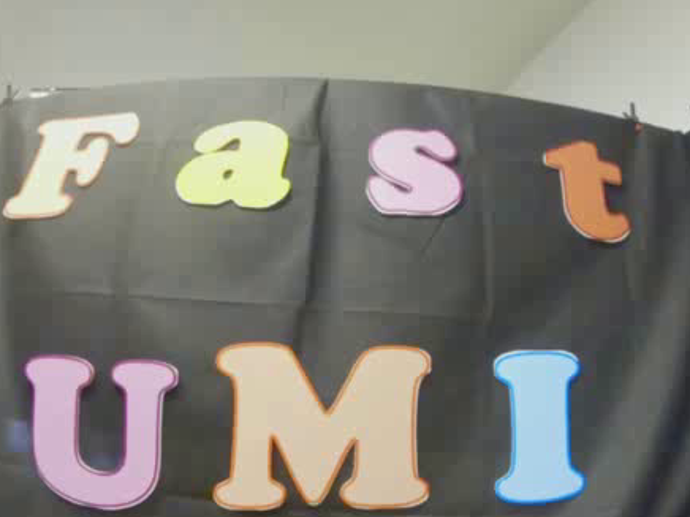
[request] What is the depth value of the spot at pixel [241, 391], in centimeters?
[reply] 78.2 centimeters
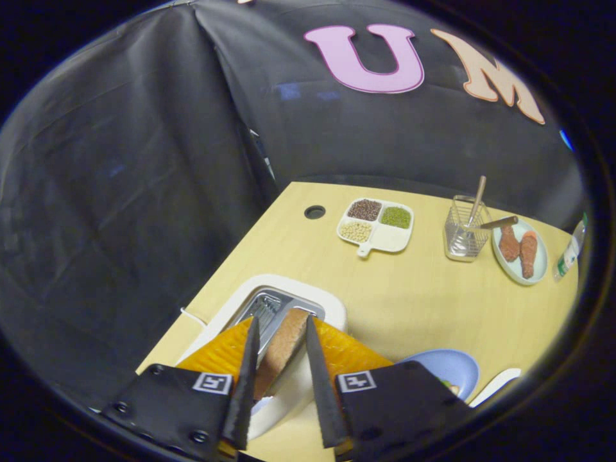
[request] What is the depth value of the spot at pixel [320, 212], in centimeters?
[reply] 52.4 centimeters
